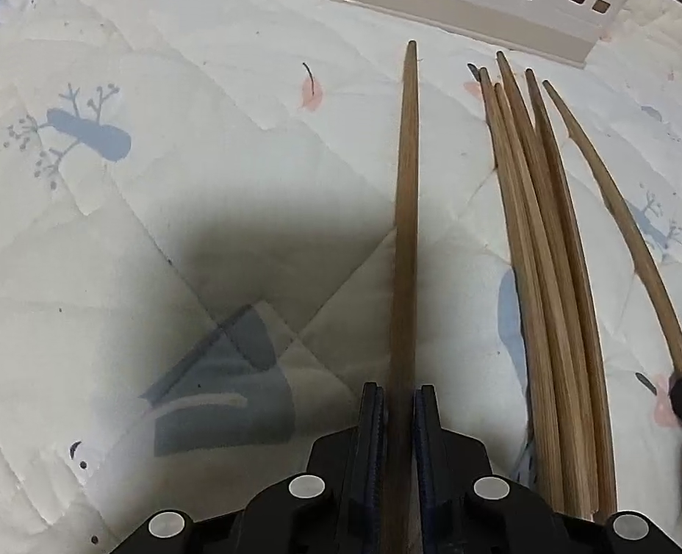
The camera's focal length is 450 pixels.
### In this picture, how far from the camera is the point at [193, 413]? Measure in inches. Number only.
4.5

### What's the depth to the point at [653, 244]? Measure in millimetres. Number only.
188

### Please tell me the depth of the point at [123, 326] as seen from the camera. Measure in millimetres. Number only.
120

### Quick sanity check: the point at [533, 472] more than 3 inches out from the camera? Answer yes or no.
yes

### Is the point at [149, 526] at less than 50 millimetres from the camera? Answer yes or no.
no

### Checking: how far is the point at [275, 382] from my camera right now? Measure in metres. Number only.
0.122

